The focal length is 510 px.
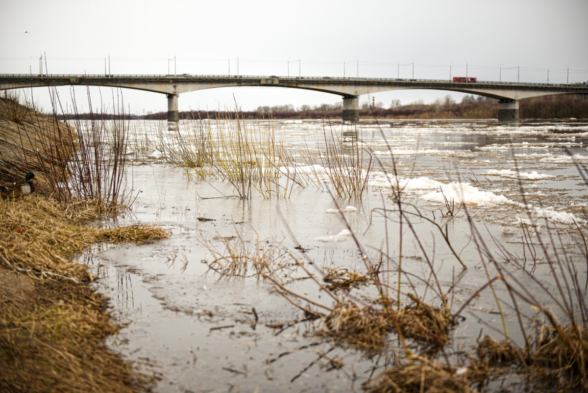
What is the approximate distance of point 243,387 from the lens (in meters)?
2.88

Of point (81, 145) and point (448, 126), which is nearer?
point (81, 145)

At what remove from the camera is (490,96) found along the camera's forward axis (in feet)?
253

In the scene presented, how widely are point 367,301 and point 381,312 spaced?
457 mm

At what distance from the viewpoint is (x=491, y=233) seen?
616 centimetres

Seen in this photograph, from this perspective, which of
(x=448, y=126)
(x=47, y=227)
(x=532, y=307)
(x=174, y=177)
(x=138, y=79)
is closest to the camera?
(x=532, y=307)

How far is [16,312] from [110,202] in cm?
472

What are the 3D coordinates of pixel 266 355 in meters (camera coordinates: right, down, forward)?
(-0.18, 1.01, 3.24)

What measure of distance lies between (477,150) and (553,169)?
645 cm

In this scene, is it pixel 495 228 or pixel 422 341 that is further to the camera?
pixel 495 228

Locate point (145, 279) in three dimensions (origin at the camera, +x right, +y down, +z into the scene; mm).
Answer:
(-1371, 771, 4695)

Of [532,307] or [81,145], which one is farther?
[81,145]

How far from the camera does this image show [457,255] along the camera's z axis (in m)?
5.00

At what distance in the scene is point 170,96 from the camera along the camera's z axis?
7150cm

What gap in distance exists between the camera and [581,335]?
10.5ft

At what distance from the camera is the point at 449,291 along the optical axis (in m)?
4.15

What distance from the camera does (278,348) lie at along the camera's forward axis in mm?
3338

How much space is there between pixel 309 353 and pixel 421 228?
3.71 metres

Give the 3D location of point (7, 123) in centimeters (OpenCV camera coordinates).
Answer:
(-825, -210, 1459)

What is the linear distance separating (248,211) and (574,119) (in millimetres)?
59562

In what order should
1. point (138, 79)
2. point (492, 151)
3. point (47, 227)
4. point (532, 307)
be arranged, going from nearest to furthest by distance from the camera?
point (532, 307) < point (47, 227) < point (492, 151) < point (138, 79)

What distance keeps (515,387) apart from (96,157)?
6450mm

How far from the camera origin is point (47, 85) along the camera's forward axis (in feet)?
23.6
